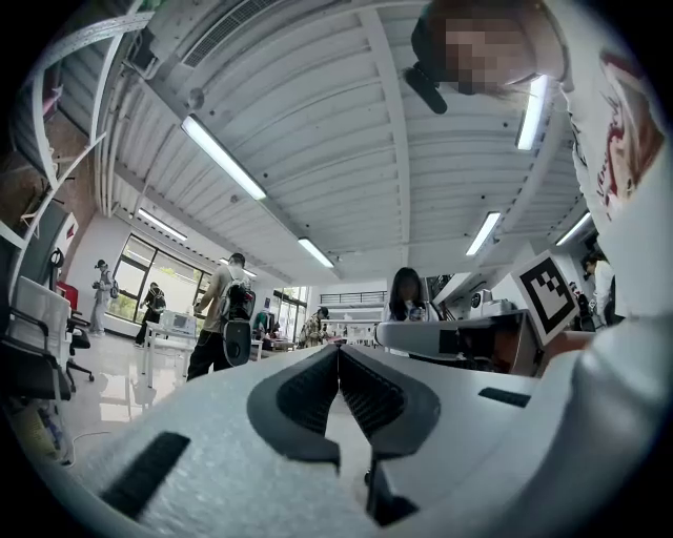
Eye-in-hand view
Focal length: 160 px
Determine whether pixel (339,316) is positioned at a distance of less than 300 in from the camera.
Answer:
yes
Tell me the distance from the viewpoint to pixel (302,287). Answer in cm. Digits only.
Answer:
549.3
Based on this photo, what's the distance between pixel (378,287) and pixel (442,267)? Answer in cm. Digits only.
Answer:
188.7
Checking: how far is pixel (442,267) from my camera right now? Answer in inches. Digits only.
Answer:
151.1
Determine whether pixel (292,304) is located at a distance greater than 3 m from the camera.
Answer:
yes
